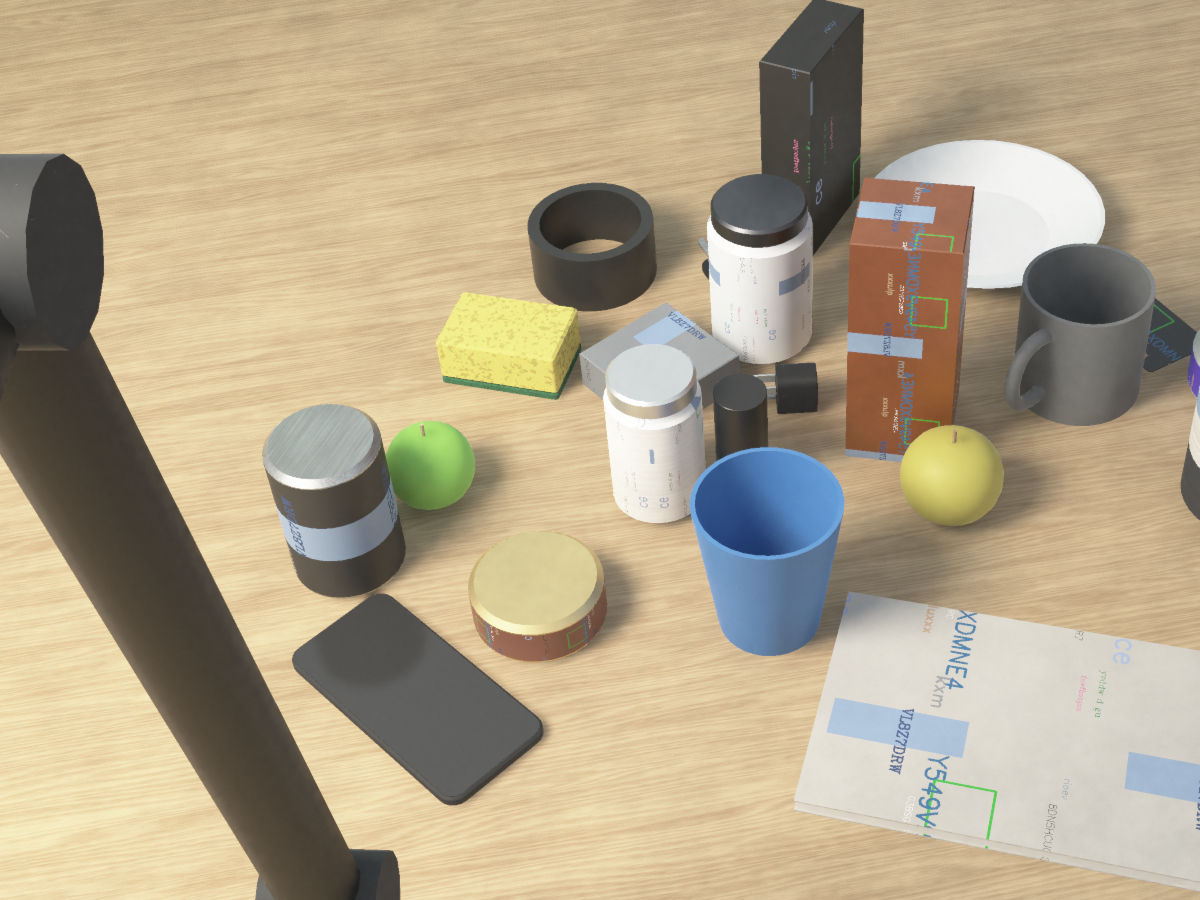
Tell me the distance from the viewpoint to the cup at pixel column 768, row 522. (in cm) It's roughly 116.1 centimetres from the lens.
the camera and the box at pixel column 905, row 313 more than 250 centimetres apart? No.
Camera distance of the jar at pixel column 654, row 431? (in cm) Depth: 116.7 centimetres.
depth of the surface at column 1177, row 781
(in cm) Roughly 105.1 centimetres from the viewpoint.
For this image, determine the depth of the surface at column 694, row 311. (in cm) It's roughly 138.1 centimetres from the lens.
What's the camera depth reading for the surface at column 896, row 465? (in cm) 125.4 centimetres or so.
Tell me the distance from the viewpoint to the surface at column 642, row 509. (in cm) It's about 122.0 centimetres away.
